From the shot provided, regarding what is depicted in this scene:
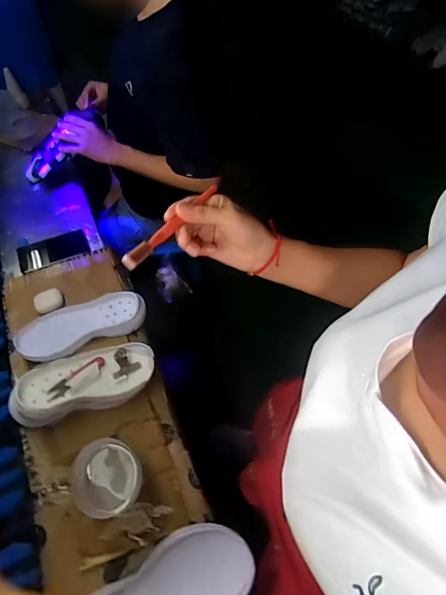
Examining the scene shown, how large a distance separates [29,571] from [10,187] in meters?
0.829

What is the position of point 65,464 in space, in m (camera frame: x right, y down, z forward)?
(-0.261, 0.258, 0.610)

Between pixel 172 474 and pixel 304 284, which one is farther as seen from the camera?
pixel 172 474

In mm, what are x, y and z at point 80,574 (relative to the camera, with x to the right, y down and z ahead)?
(-210, 377, 569)

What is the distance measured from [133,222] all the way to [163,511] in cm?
65.6

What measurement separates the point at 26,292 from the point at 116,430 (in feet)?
1.164

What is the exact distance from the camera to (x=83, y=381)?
24.04 inches

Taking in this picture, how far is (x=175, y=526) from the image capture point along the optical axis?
615 mm

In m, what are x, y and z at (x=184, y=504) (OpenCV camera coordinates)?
(-0.070, 0.308, 0.631)

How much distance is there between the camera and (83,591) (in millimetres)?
559

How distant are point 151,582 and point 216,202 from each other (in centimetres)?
53.1

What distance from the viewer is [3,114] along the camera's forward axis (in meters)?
0.900

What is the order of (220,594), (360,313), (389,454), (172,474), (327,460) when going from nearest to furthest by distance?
(389,454) → (327,460) → (360,313) → (220,594) → (172,474)

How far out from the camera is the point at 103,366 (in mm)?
639

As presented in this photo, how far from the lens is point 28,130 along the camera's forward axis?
929mm

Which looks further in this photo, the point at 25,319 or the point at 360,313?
the point at 25,319

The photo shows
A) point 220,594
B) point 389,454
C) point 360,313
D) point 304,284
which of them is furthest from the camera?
point 220,594

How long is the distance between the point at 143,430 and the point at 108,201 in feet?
2.317

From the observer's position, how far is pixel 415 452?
23.2cm

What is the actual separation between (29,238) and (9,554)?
1.912 ft

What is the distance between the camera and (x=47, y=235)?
2.639 ft

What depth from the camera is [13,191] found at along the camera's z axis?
885 mm
